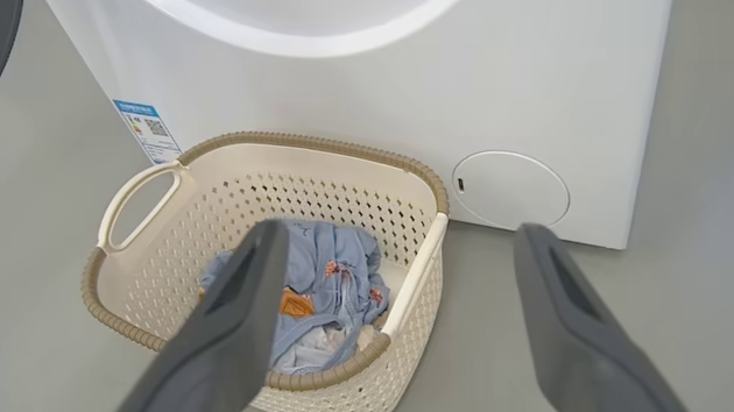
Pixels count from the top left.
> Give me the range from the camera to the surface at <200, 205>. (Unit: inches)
about 22.0 in
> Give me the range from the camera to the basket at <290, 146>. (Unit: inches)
about 21.2 in
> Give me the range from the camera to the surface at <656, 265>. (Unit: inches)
about 20.1 in
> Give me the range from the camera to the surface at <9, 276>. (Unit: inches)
about 26.7 in
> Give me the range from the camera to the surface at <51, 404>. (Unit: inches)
about 21.7 in
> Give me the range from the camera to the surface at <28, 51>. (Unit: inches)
about 41.7 in
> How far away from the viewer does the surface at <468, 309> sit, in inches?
about 20.6 in
